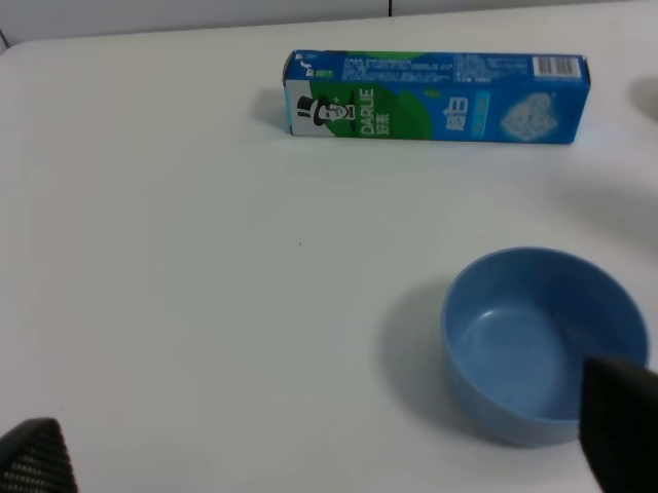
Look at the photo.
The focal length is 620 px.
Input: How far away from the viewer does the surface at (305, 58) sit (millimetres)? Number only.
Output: 513
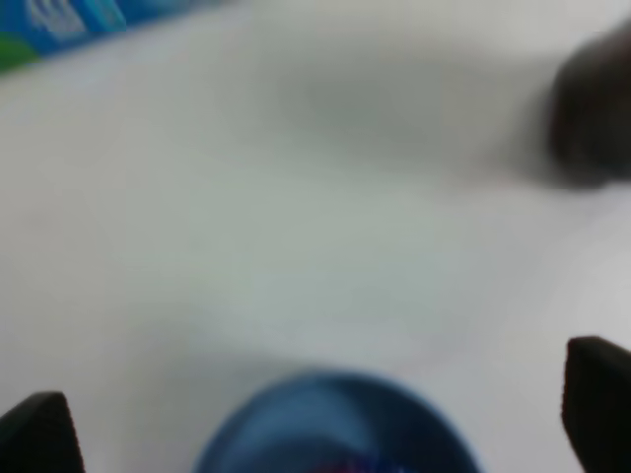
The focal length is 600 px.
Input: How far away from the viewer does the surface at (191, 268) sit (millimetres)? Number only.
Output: 259
